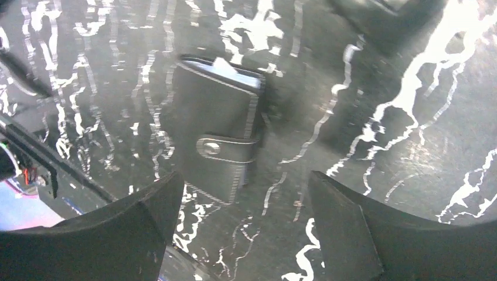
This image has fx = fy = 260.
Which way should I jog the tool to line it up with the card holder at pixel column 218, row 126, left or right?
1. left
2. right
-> 1. left
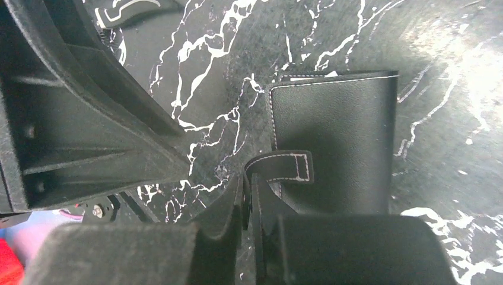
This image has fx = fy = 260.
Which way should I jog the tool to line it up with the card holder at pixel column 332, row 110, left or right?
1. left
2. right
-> 2. right
